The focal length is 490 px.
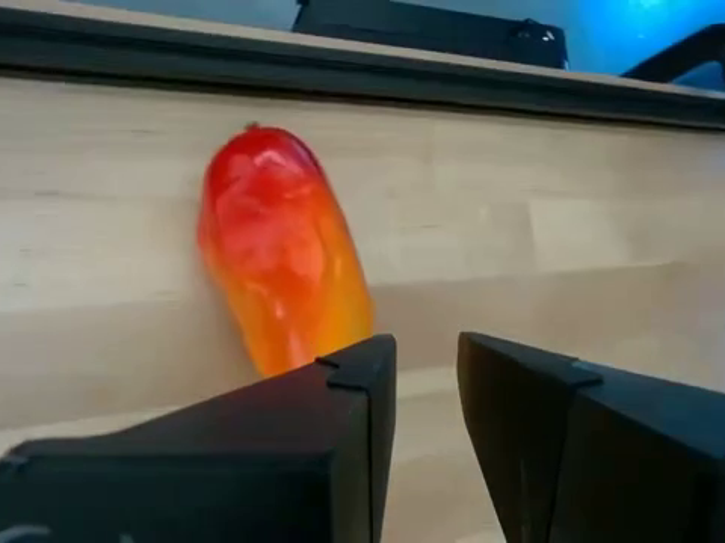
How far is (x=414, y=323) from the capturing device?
0.868 feet

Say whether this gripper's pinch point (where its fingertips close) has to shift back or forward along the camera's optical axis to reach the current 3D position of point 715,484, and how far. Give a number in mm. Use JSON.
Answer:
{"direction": "back", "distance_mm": 71}

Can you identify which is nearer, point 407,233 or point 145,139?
point 145,139

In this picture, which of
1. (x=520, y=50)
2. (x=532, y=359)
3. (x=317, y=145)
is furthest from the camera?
(x=520, y=50)

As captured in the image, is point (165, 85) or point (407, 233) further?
point (407, 233)

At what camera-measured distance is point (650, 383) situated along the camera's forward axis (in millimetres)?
62

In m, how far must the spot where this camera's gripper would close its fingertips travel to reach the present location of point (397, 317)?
0.152

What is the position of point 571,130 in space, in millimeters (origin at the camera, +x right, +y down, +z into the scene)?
(140, -95, 323)

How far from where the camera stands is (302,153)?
0.210 meters

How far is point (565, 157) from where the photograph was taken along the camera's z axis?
1.044 feet

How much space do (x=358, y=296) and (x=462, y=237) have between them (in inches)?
3.86

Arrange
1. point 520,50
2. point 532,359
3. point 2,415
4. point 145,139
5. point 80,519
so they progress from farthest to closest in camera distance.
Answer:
point 520,50, point 145,139, point 2,415, point 532,359, point 80,519

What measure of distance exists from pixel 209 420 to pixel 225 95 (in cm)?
21.8

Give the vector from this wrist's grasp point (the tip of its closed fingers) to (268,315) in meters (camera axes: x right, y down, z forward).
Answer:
(-0.052, -0.002, 0.092)

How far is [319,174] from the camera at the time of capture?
212mm

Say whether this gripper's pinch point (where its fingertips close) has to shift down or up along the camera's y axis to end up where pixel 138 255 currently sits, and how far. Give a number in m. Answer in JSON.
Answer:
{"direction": "up", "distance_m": 0.027}

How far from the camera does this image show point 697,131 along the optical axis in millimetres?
375

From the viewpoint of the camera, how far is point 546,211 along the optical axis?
30.7 centimetres

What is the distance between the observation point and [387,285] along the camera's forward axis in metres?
0.261

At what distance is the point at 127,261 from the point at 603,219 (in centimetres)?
28.9

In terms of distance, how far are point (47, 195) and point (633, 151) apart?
0.359 metres

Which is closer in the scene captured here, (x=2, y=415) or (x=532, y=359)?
(x=532, y=359)

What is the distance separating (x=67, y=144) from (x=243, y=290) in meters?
0.101

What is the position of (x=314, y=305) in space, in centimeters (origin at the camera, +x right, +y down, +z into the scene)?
(-1.9, 1.4, 20.1)

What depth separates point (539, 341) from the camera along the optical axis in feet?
0.966

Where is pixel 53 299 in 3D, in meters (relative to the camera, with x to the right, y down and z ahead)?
(-0.128, 0.012, 0.205)

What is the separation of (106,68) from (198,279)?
0.098 m
